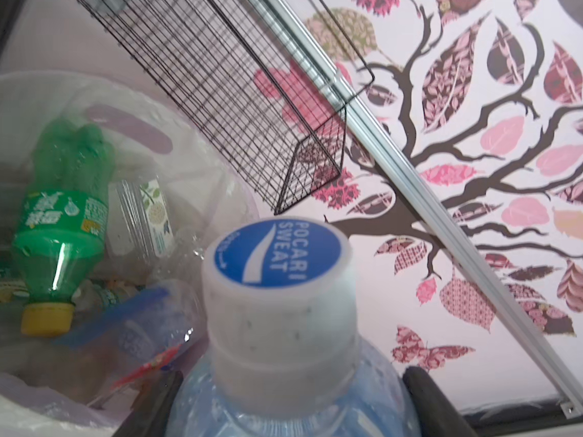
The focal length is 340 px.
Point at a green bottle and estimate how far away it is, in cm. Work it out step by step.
Position in the image: (63, 212)
Edges: (37, 337), (86, 124)
Apparent size = sqrt((86 - 37)**2 + (337 - 124)**2) = 219 px
Actual size ~ 17.4 cm
Depth = focal length * actual size / apparent size = 340 * 17.4 / 219 = 27.0 cm
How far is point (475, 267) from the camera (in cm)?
55.2
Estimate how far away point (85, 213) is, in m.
0.271
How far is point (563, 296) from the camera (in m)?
0.604
